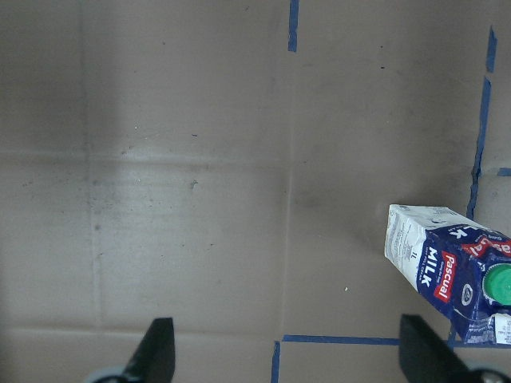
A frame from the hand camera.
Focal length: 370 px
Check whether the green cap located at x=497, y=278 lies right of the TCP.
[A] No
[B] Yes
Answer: B
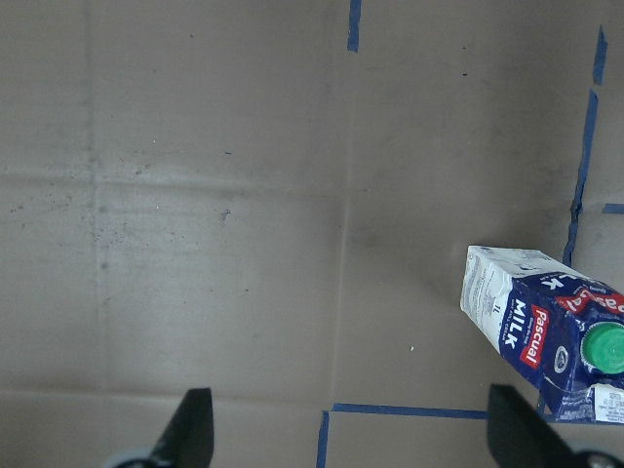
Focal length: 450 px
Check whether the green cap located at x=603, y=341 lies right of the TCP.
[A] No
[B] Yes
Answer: B
